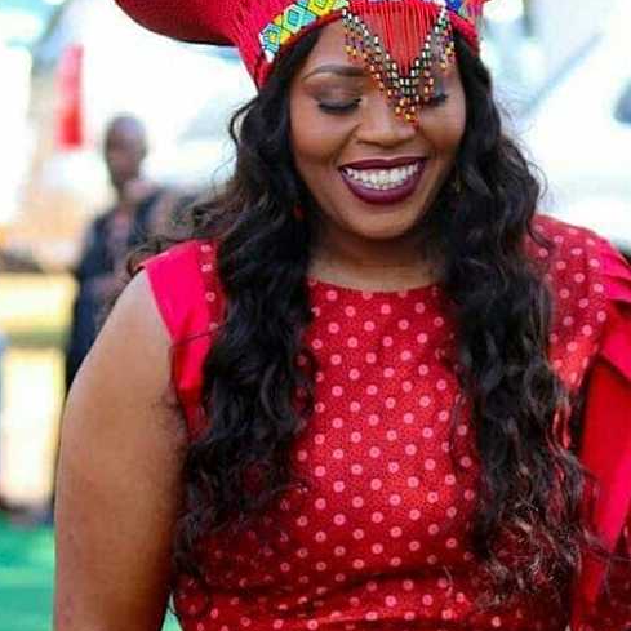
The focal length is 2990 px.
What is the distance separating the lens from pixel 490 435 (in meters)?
3.44

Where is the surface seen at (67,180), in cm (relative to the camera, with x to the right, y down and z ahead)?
(-174, -95, 2111)

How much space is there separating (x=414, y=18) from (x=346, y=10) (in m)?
0.08

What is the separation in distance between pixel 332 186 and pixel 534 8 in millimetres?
10485

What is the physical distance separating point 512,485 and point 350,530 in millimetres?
194

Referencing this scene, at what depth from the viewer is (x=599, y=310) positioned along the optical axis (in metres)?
3.61

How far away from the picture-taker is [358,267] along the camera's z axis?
3.59m

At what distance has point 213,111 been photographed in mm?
20005

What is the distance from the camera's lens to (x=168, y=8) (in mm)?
3734

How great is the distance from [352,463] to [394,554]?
0.11m

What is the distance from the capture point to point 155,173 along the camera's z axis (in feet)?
62.4

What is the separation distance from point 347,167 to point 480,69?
23 centimetres

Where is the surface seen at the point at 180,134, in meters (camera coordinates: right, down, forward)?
(-0.91, -1.21, 20.12)

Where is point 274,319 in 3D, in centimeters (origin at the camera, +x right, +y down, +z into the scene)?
(-5, 0, 348)

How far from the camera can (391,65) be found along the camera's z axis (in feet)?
11.4

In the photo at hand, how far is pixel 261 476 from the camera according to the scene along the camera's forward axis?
3418mm

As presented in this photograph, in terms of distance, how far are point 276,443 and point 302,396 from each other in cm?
8

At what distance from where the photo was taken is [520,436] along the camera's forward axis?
3.45 meters
